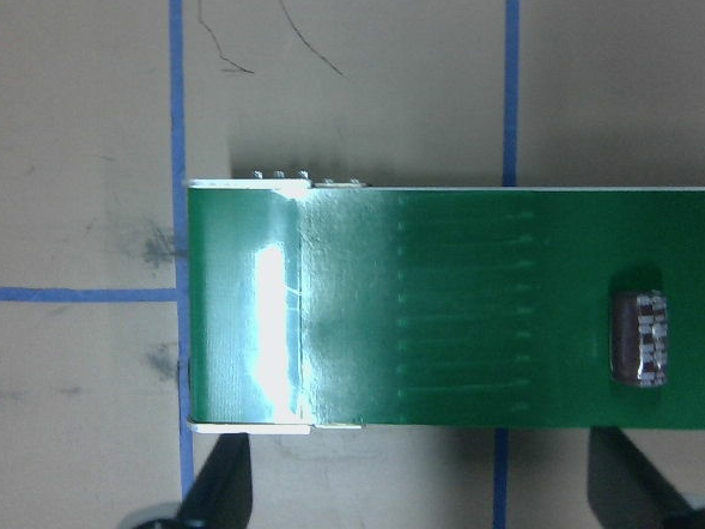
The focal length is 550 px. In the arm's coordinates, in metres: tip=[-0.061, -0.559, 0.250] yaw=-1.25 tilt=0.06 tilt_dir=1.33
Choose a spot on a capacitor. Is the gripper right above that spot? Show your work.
Capacitor: at (638, 312)
Going straight down, the gripper lands at: (406, 313)
Offset right in the image ~ 0.138 m
Offset up in the image ~ 0.002 m
Image right, in the arm's axes = (cos(yaw), sin(yaw)) = (cos(-1.25), sin(-1.25)) = (0.315, -0.949)
Image up, in the arm's axes = (-sin(yaw), cos(yaw)) = (0.949, 0.315)
Move = offset right * image right + offset up * image up = 0.138 * (0.315, -0.949) + 0.002 * (0.949, 0.315) = (0.045, -0.130) m
Target = tip + move = (-0.061, -0.559) + (0.045, -0.130) = (-0.016, -0.689) m
Distance to move = sqrt(0.045**2 + (-0.130)**2) = 0.138 m
Lined up (within 0.02 m)? 0.138 >= 0.02, so no
